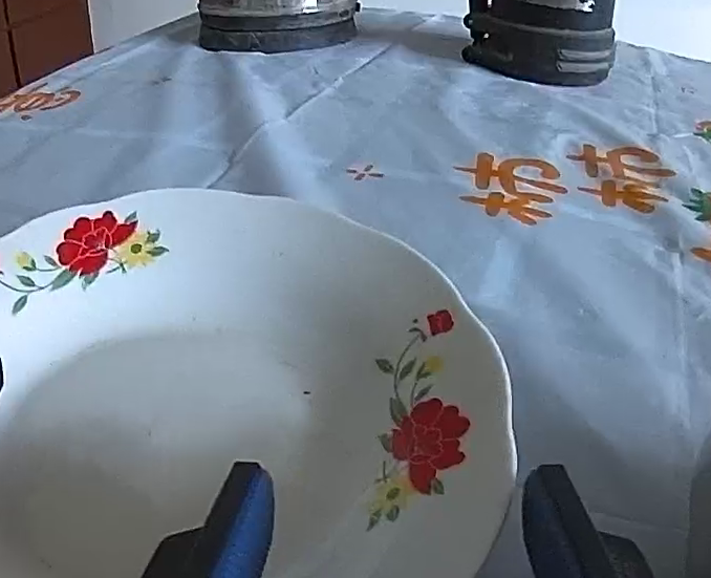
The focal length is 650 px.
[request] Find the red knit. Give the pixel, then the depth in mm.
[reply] I can't answer that: there isn't a red knit in the photo.
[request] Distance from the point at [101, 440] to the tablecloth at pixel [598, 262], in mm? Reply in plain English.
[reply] The actual distance between the tablecloth at pixel [598, 262] and the point at [101, 440] is close to 219 mm.
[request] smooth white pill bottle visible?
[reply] No
